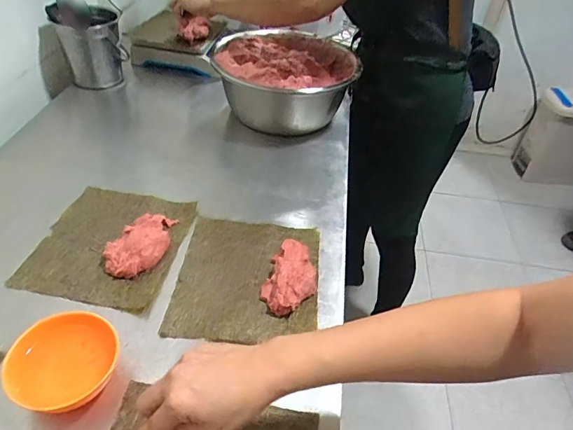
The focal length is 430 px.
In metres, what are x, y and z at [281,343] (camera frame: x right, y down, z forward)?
(-0.004, 0.108, 0.358)

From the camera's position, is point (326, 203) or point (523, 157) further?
point (523, 157)

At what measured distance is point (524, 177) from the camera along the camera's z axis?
221.7 cm

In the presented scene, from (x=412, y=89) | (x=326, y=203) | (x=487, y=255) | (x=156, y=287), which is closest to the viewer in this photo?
(x=156, y=287)

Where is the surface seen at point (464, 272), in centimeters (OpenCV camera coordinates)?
(71.9, 23.1, 173.3)

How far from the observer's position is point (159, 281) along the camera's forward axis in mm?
561

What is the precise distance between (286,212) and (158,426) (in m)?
0.40

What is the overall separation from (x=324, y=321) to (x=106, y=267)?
11.53 inches

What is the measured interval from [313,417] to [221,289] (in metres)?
0.20

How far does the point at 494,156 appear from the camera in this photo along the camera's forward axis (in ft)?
7.36

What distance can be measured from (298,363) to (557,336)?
19.0 cm

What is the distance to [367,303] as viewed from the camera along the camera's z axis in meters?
1.57

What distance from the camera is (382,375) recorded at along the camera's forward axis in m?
0.35

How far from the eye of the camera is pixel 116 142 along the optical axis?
833mm

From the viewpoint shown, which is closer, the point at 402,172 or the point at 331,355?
the point at 331,355

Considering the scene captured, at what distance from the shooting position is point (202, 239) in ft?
2.05

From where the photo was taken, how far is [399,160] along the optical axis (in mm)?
1103

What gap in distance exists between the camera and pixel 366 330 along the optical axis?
0.35 m

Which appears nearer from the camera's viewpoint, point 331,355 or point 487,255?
point 331,355

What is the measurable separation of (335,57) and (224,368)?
0.75m

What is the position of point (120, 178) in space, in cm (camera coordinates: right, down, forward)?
(-28.5, -6.2, 73.7)

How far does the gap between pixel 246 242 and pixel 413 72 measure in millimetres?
545

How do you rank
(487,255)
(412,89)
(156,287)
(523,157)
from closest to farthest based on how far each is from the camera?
(156,287), (412,89), (487,255), (523,157)
